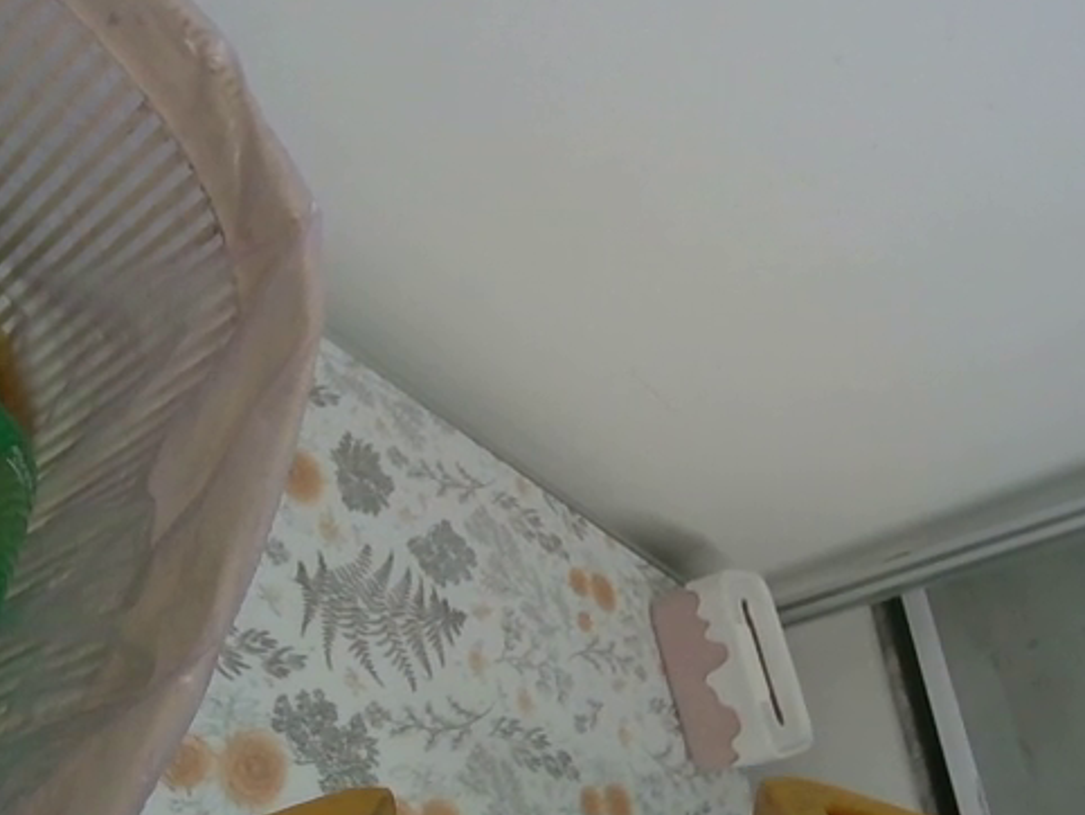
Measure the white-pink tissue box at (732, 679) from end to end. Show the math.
Physical span ≈ 18.0 cm
Endpoints: (703, 579), (757, 763)
Span in pixels = √((757 - 703)² + (763 - 579)²) = 192 px
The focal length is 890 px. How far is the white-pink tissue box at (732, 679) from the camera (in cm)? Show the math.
Depth = focal length · physical span / span in pixels = 890 · 18.0 / 192 = 83.4 cm
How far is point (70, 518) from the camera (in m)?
0.200
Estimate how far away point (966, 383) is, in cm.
82.0
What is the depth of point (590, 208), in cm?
63.5
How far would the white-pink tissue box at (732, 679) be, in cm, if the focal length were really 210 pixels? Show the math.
Depth = focal length · physical span / span in pixels = 210 · 18.0 / 192 = 19.7 cm
